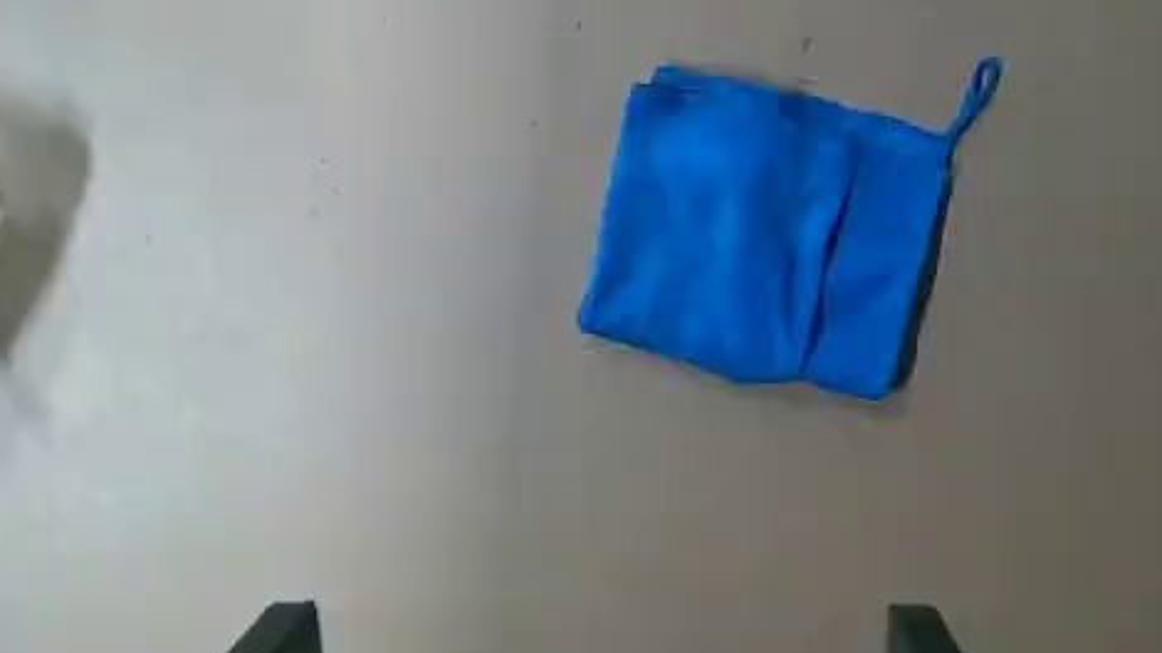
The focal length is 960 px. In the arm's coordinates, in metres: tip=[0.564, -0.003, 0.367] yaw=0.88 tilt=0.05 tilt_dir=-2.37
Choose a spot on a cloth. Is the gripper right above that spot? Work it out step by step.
Cloth: at (772, 213)
Going straight down, the gripper lands at: (680, 310)
Offset right in the image: about 0.048 m
Offset up in the image: about 0.049 m
Image right, in the arm's axes = (cos(yaw), sin(yaw)) = (cos(0.88), sin(0.88)) = (0.637, 0.771)
Image up, in the arm's axes = (-sin(yaw), cos(yaw)) = (-0.771, 0.637)
Move = offset right * image right + offset up * image up = 0.048 * (0.637, 0.771) + 0.049 * (-0.771, 0.637) = (-0.007, 0.068) m
Goal = tip + move = (0.564, -0.003) + (-0.007, 0.068) = (0.557, 0.065) m
Distance to move = sqrt((-0.007)^2 + 0.068^2) = 0.068 m
Lined up (within 0.02 m)? 0.068 >= 0.02, so no
